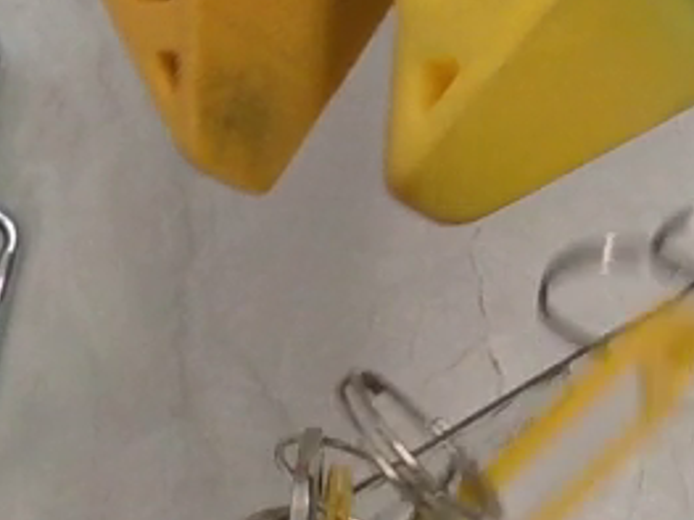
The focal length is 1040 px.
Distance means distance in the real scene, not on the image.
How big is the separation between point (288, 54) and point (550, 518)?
231 millimetres

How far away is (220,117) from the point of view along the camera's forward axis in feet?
0.450

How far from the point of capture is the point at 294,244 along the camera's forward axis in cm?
40.9

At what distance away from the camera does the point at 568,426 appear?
0.342 m

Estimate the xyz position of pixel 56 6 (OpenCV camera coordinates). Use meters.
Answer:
(-0.145, -0.126, 0.516)

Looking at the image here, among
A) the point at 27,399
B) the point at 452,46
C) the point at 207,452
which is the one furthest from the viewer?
the point at 27,399

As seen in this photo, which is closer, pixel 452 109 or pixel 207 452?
pixel 452 109

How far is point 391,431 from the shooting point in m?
0.364

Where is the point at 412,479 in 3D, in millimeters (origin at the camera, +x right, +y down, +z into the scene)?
(23, 75, 355)

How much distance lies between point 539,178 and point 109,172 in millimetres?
367

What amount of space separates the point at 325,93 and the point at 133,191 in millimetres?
312

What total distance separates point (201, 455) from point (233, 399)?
0.079 feet

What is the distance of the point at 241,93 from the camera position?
0.139m

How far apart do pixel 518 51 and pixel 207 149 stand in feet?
0.165

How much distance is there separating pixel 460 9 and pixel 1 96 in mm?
445

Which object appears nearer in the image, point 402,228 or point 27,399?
point 402,228

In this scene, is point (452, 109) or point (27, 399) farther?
point (27, 399)

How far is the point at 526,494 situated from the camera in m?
0.339

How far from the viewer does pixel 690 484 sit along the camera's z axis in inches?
12.64

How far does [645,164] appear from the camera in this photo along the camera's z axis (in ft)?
1.204

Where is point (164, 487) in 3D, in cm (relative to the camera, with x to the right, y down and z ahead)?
(-6.9, 8.6, 39.0)

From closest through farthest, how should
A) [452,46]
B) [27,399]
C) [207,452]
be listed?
[452,46] → [207,452] → [27,399]

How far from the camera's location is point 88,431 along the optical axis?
1.352ft
